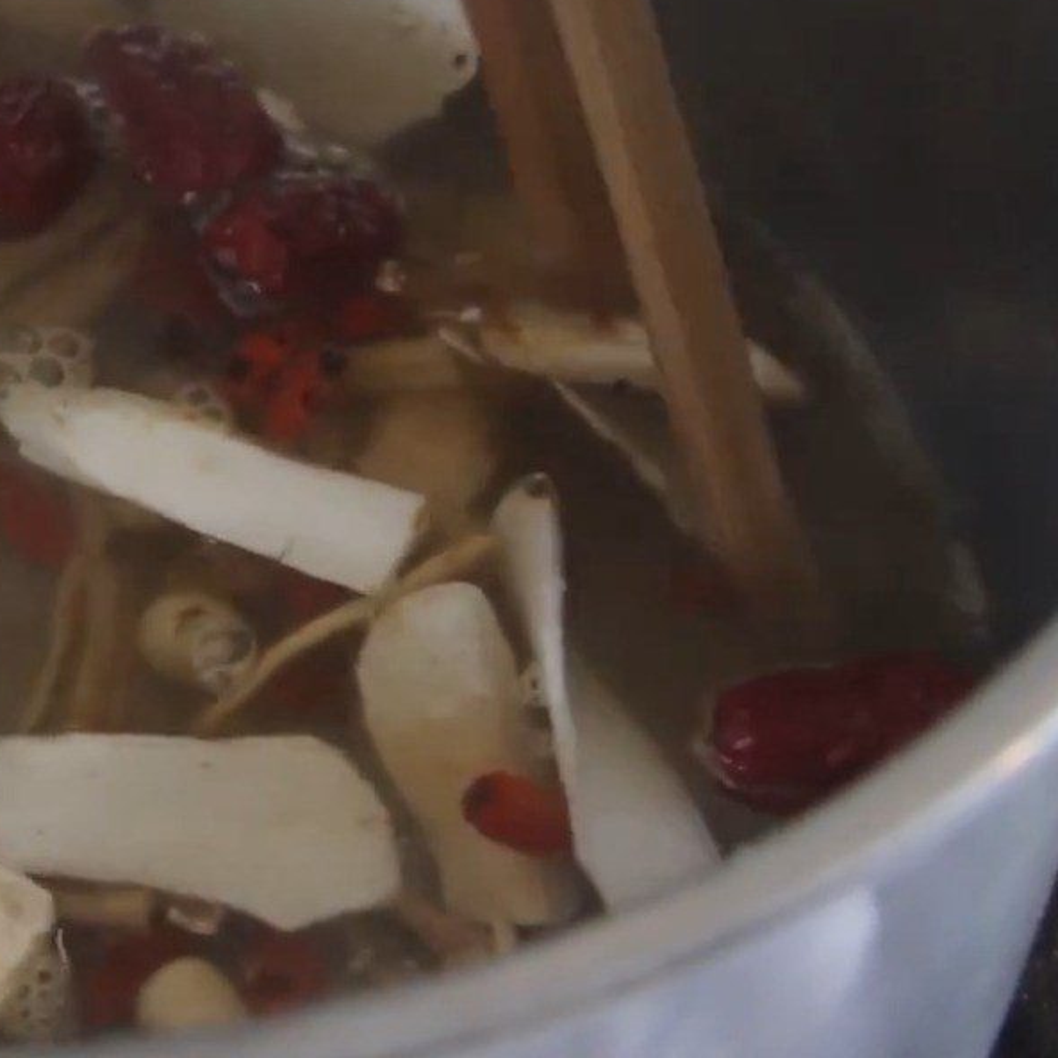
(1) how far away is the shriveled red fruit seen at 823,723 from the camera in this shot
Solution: about 13.4 in
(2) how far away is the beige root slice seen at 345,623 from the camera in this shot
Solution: about 14.2 in
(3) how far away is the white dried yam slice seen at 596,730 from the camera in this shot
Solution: about 13.9 in
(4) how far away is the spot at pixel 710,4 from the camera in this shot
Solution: about 16.3 in
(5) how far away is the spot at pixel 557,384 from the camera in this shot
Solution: about 15.2 in
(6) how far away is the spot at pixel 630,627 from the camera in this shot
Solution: about 14.4 in
